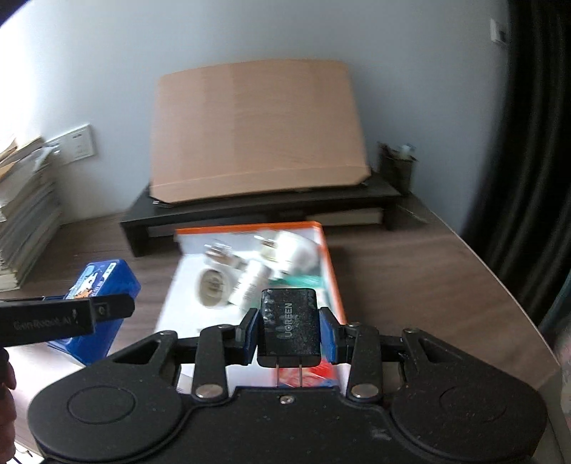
### Which has the larger depth value, the spot at pixel (x=359, y=115) or the spot at pixel (x=197, y=240)?
the spot at pixel (x=359, y=115)

### Between the spot at pixel (x=359, y=115) and the spot at pixel (x=258, y=64), what's the distance in inches? Round it.
10 inches

### quick check: the spot at pixel (x=415, y=144) or the spot at pixel (x=199, y=259) closer to cam?
the spot at pixel (x=199, y=259)

### If I drew a straight line from the spot at pixel (x=199, y=259) to the spot at pixel (x=329, y=57), how long would it be in inches? Round it.
19 inches

